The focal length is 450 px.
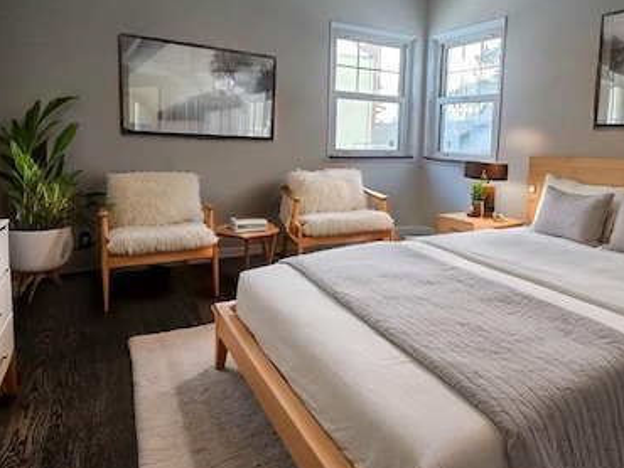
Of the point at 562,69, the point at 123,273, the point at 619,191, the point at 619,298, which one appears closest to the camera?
the point at 619,298

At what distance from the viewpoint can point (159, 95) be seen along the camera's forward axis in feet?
12.6

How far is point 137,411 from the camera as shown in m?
2.15

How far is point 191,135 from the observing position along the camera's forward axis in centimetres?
402

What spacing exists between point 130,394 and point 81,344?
0.67 meters

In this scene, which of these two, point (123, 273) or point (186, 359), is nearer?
point (186, 359)

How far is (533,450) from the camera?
3.61 ft

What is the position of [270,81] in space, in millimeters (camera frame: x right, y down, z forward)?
(-363, -1455, 4174)

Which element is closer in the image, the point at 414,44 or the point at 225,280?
the point at 225,280

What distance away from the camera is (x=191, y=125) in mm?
4007

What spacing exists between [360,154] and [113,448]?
3482 mm

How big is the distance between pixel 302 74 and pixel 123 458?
3.44 meters

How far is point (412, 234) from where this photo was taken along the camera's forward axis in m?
5.02

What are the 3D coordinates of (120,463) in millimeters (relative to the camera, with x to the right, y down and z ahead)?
(-672, 819, 1862)

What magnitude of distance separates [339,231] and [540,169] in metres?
1.75

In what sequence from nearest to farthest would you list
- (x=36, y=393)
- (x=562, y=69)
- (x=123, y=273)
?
1. (x=36, y=393)
2. (x=562, y=69)
3. (x=123, y=273)

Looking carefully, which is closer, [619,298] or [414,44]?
[619,298]

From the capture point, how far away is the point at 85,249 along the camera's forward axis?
3.94 metres

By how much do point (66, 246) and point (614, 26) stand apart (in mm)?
4132

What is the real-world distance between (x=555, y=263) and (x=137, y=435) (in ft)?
6.86

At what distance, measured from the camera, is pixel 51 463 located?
1877 millimetres

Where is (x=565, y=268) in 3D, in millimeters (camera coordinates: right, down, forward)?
(1311, 173, 2179)

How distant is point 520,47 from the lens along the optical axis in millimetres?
3586
